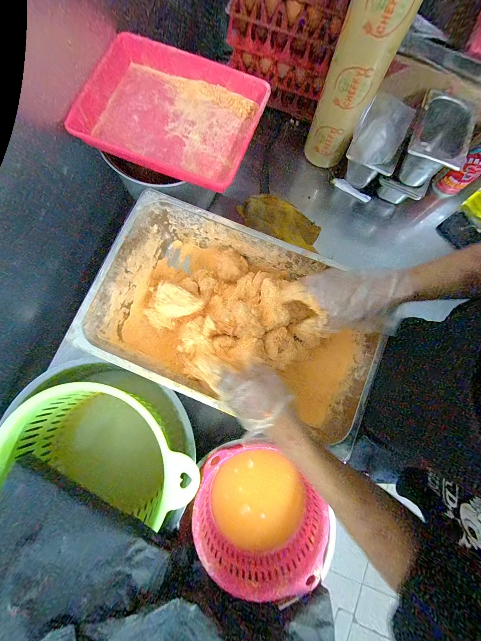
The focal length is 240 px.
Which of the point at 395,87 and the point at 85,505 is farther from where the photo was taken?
the point at 395,87

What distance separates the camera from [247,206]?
59.3 cm

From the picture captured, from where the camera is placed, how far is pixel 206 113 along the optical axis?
0.482 metres

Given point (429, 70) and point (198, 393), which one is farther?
point (429, 70)

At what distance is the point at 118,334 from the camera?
530 mm

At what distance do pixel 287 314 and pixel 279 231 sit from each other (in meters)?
0.238

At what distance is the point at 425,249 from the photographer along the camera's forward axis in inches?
28.12

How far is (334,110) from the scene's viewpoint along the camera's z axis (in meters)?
0.514

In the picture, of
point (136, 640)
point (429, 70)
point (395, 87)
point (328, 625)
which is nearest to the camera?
point (136, 640)

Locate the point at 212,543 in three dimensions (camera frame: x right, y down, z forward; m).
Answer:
(-0.049, 0.391, 0.423)

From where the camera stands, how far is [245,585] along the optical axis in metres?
0.395

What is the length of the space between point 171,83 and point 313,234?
433 mm

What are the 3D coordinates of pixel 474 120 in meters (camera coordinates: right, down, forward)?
(0.494, -0.423, 0.510)

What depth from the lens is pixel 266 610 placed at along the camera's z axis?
366mm

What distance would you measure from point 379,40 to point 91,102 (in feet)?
1.704

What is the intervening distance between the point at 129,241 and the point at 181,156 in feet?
0.632

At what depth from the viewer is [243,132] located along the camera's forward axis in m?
0.480

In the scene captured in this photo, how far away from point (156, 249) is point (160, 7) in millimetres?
549

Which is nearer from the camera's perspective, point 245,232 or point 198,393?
point 198,393

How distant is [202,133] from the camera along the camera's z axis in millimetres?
475

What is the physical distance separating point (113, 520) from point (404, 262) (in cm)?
93.2

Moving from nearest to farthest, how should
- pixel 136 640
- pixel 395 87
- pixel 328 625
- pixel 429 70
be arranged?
pixel 136 640 → pixel 328 625 → pixel 429 70 → pixel 395 87

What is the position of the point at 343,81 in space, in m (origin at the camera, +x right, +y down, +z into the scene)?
(0.196, -0.458, 0.462)
